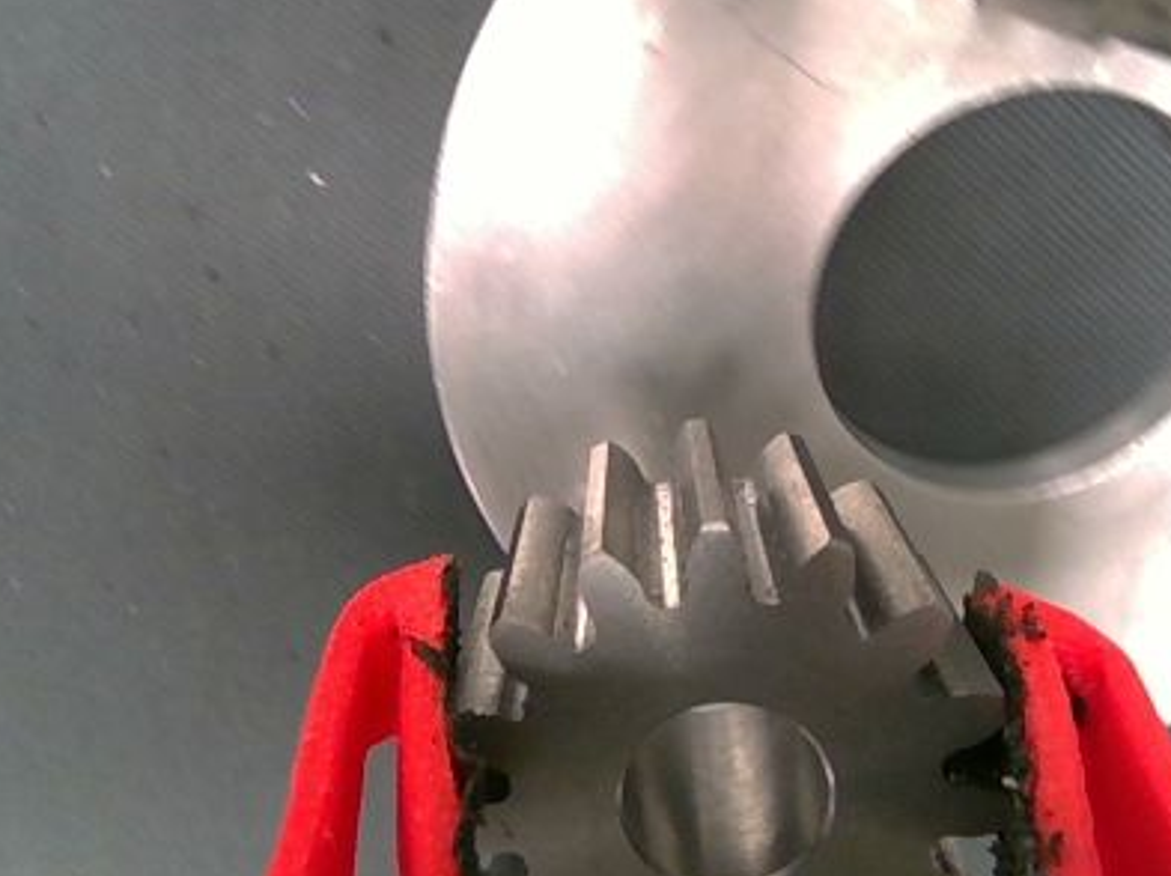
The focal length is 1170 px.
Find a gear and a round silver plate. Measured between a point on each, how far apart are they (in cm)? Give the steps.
Gear: at (722, 695), depth: about 8.0 cm
Round silver plate: at (722, 40), depth: about 12.4 cm
Gap across the image: about 5.6 cm
Depth gap = 12.4 - 8.0 = 4.4 cm
Distance = sqrt(gap across the image^2 + depth gap^2) = sqrt(5.6^2 + 4.4^2) = 7.1 cm
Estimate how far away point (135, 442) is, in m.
0.144
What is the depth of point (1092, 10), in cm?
10.5
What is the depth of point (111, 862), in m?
0.173
